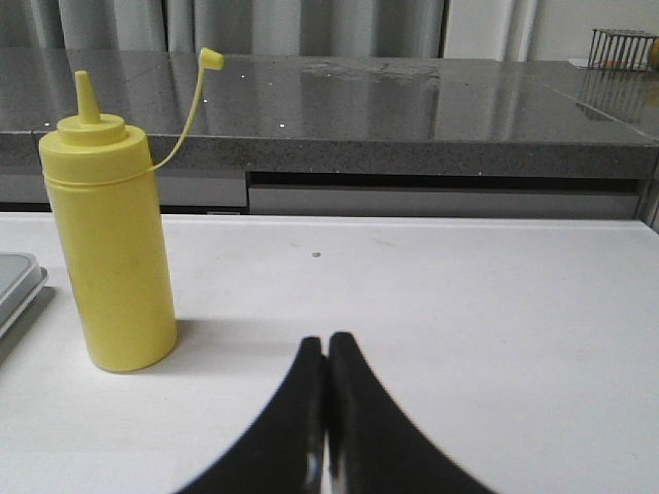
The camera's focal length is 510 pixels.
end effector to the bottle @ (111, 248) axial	193 mm
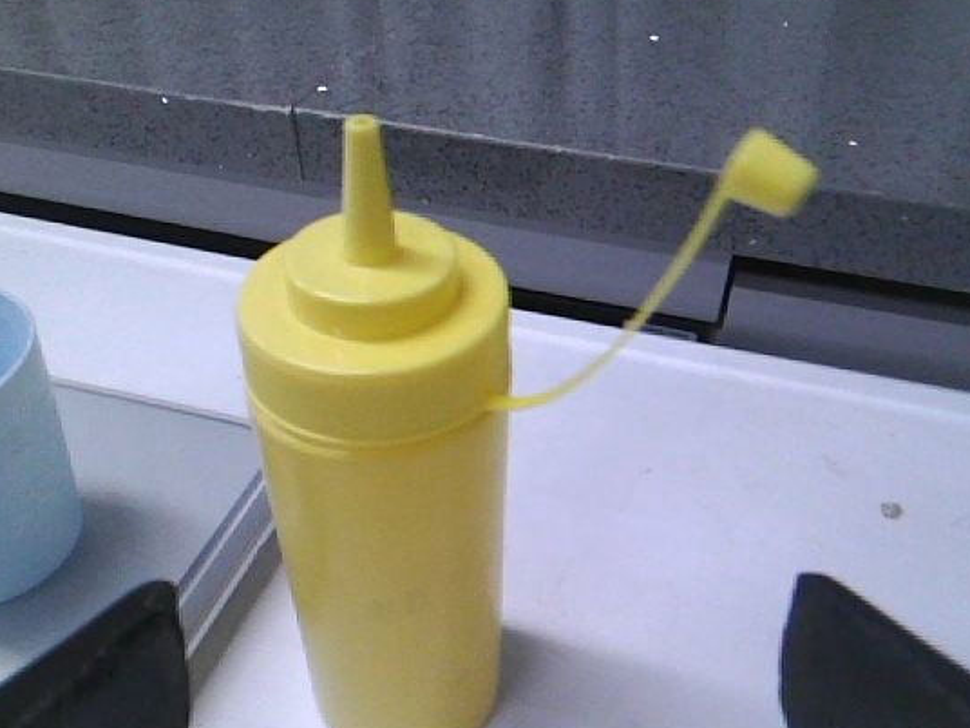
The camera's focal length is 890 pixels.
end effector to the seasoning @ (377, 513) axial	77 mm
